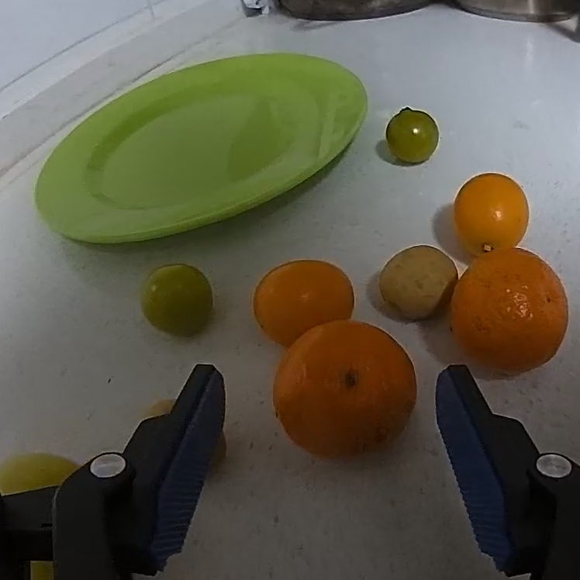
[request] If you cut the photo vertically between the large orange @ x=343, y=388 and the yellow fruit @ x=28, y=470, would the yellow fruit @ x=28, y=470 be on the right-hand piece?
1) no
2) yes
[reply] 1
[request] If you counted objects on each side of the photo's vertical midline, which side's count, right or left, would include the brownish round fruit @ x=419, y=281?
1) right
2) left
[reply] 1
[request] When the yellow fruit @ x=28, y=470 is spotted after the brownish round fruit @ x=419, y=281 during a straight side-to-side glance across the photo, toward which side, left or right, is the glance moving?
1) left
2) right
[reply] 1
